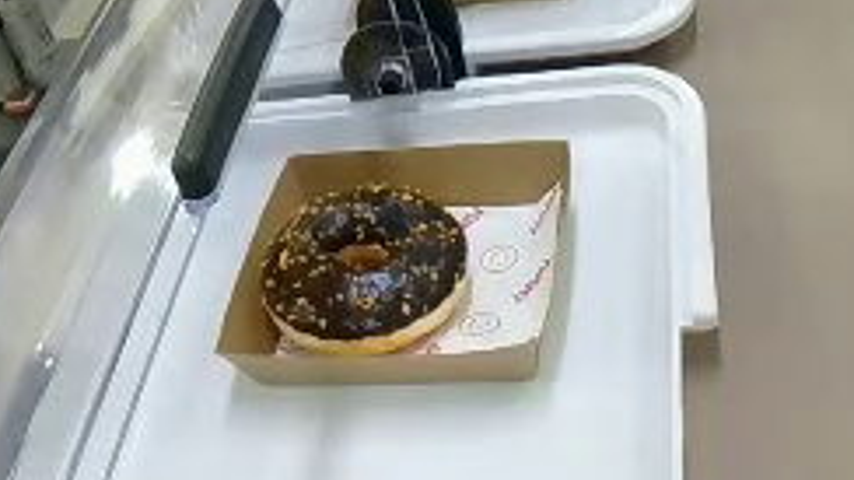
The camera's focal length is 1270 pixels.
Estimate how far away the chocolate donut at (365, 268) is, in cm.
57.6
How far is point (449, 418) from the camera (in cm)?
51.3
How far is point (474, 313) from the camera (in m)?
0.55
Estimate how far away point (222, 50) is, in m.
0.39
